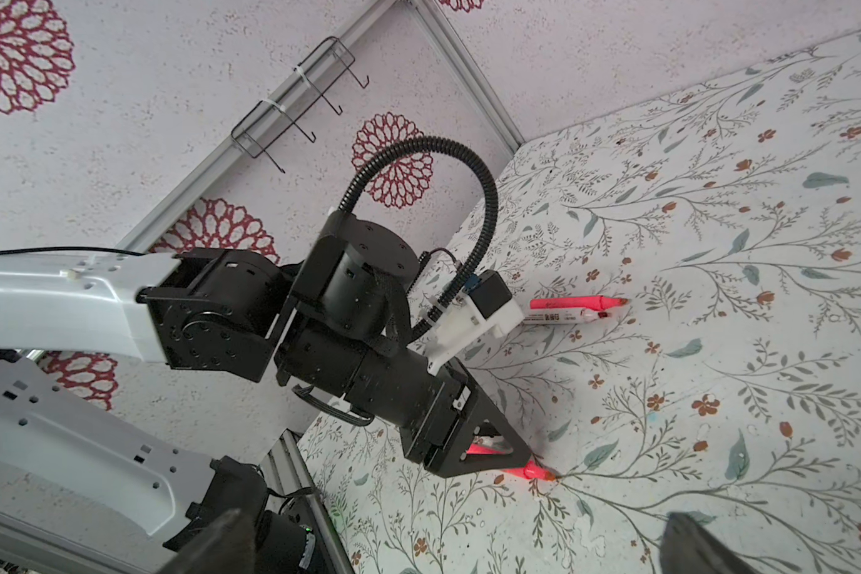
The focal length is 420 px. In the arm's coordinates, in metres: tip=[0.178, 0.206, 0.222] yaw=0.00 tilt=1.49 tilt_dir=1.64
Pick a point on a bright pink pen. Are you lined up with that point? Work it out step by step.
Bright pink pen: pixel (597, 303)
Where the gripper would land if it went straight down: below the picture
Gap right in the picture ≈ 0.022 m
Gap up in the picture ≈ 0.295 m
Picture right, in the arm's axes = (cos(yaw), sin(yaw)) = (cos(0.00), sin(0.00)) = (1.000, 0.000)
Picture up, in the arm's axes = (-sin(yaw), cos(yaw)) = (0.000, 1.000)
Move = gap right × picture right + gap up × picture up = 0.022 × (1.000, 0.000) + 0.295 × (0.000, 1.000) = (0.022, 0.295) m
Goal = tip + move = (0.178, 0.206) + (0.022, 0.295) = (0.200, 0.501) m
Length of the move = √(0.022² + 0.295²) = 0.296 m
Lined up (within 0.02 m)? 0.296 ≥ 0.02, so no
